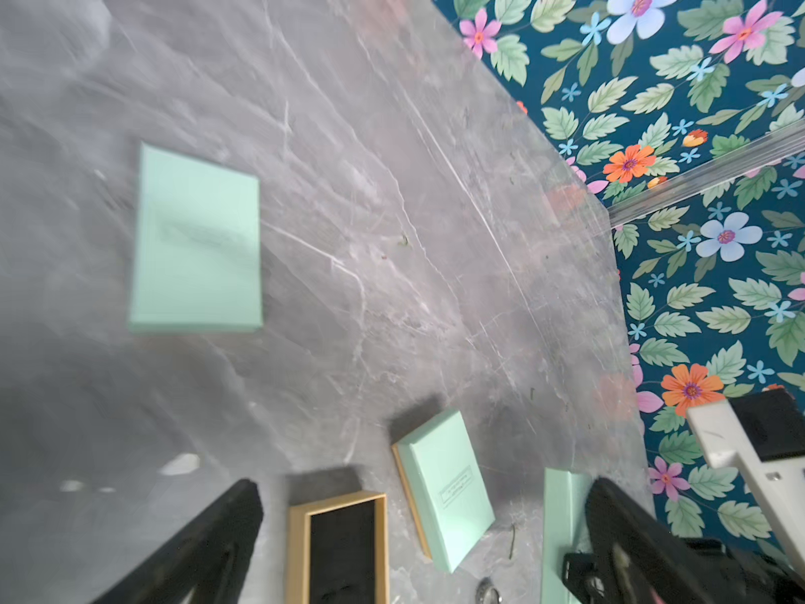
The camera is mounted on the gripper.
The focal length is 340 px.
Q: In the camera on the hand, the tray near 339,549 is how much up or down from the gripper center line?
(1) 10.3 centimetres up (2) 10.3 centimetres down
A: 2
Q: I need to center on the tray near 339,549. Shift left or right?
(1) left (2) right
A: 1
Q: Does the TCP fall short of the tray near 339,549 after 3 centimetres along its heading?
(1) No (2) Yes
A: 2
